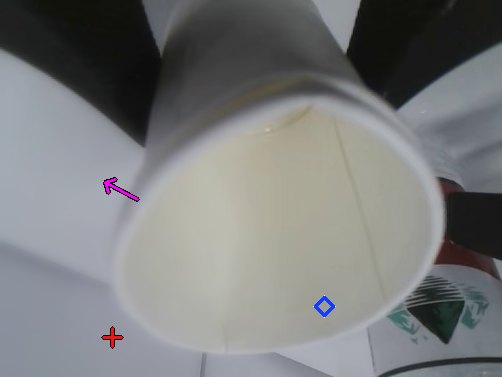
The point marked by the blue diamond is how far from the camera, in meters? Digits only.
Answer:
0.102
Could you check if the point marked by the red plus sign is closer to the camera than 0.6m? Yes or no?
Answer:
Yes
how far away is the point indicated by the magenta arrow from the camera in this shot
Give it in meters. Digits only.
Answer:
0.266
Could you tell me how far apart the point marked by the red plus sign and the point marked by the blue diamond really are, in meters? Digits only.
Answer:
0.326
